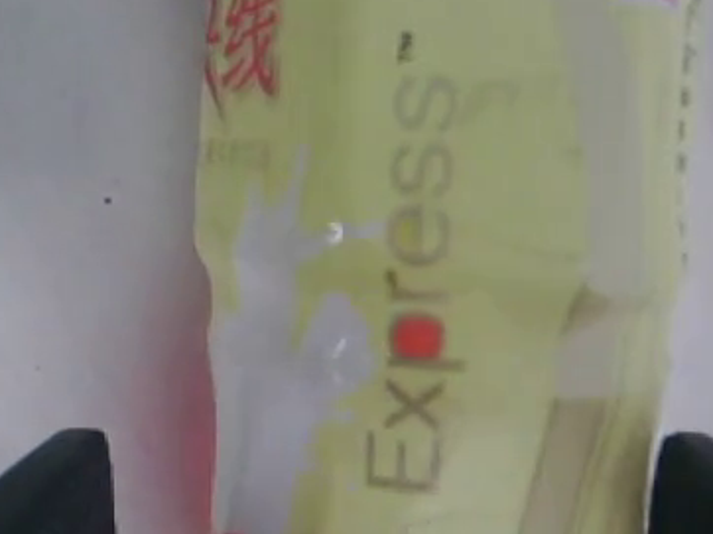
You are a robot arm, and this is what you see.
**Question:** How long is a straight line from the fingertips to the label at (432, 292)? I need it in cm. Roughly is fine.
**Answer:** 3 cm

